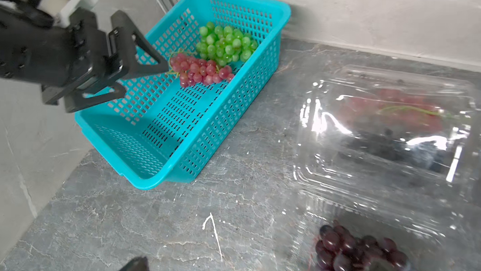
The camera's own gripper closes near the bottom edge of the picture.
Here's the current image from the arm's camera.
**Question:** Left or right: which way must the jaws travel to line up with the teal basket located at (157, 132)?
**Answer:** Left.

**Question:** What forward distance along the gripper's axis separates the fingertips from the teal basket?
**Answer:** 35.3cm.

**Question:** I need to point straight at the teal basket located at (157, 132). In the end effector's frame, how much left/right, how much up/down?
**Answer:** Left 21.3cm, then down 10.6cm.

